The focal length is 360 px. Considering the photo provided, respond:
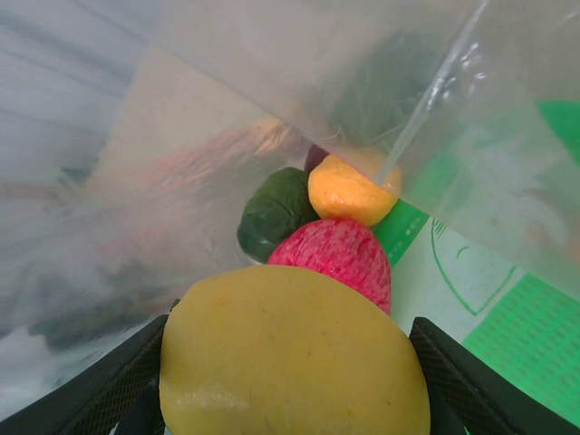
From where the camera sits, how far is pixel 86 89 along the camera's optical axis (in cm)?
53.3

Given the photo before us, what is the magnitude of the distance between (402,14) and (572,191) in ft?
0.686

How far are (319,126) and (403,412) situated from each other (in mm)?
322

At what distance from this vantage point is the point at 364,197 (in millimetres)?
213

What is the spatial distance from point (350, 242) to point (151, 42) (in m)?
0.449

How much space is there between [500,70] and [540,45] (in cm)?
3.0

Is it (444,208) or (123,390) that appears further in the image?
(444,208)

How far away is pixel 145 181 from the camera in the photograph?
480mm

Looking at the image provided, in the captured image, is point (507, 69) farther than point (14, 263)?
No

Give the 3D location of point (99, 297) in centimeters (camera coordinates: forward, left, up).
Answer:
(51.7, 27.5, -12.0)

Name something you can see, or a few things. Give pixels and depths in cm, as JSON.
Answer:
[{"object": "yellow toy fruit", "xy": [294, 353], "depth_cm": 6.9}]

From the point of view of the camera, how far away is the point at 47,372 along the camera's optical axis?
30.5 cm

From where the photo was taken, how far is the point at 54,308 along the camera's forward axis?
567 mm

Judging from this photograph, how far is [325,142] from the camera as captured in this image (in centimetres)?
35.9

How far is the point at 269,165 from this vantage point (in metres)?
0.390

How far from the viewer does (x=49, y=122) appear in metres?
0.522

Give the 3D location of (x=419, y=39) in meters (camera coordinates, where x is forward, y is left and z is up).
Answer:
(0.322, -0.119, 0.160)

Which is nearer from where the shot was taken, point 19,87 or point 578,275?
point 578,275
